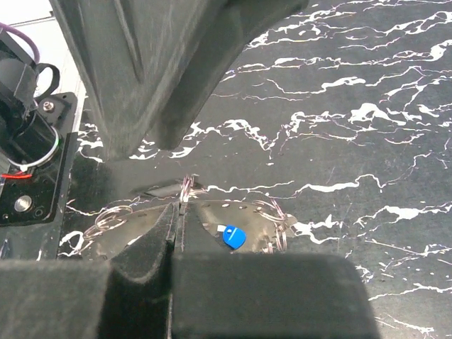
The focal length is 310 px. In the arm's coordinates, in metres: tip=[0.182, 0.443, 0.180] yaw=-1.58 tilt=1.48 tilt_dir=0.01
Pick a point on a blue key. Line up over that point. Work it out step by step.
Blue key: pixel (233, 235)
Where the gripper would land: (208, 290)
Error right in the image ≈ 0.027 m
Error up in the image ≈ 0.048 m
Image right, in the arm's axes = (cos(yaw), sin(yaw)) = (cos(-1.58), sin(-1.58)) = (-0.009, -1.000)
Image up, in the arm's axes = (-sin(yaw), cos(yaw)) = (1.000, -0.009)
Move = error right * image right + error up * image up = 0.027 * (-0.009, -1.000) + 0.048 * (1.000, -0.009) = (0.048, -0.027) m
Target = tip + move = (0.182, 0.443) + (0.048, -0.027) = (0.230, 0.416) m
Length of the move = sqrt(0.048^2 + (-0.027)^2) = 0.055 m
Lined up before the move (within 0.02 m)? 0.055 >= 0.02, so no
